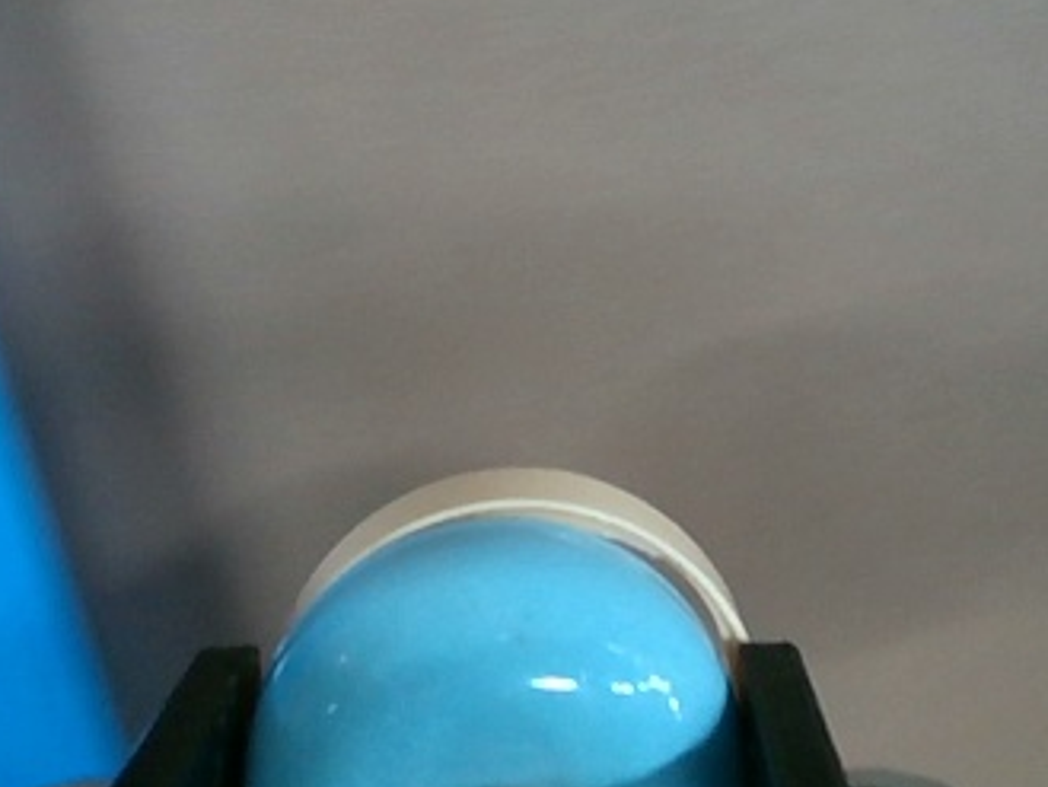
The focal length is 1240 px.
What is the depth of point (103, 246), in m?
0.23
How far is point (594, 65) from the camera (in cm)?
22.0
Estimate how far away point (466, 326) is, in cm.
22.8
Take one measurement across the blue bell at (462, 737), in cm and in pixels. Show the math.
True span ≈ 5.4 cm
Edges: (253, 737), (746, 737)
Span in pixels = 746 - 253 = 493 px
